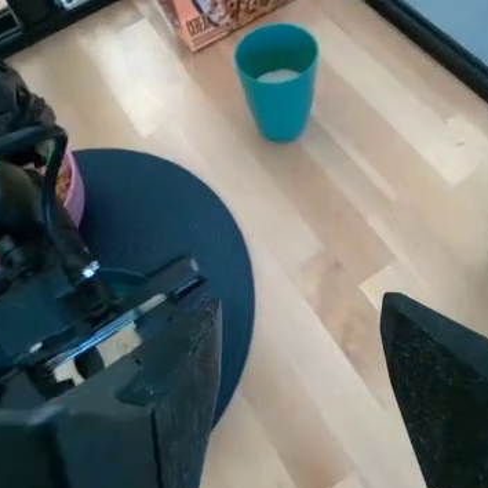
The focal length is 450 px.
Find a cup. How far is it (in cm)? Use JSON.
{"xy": [277, 50], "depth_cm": 45.3}
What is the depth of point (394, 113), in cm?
49.5
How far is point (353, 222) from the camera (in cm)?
44.6
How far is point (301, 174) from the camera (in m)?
0.479
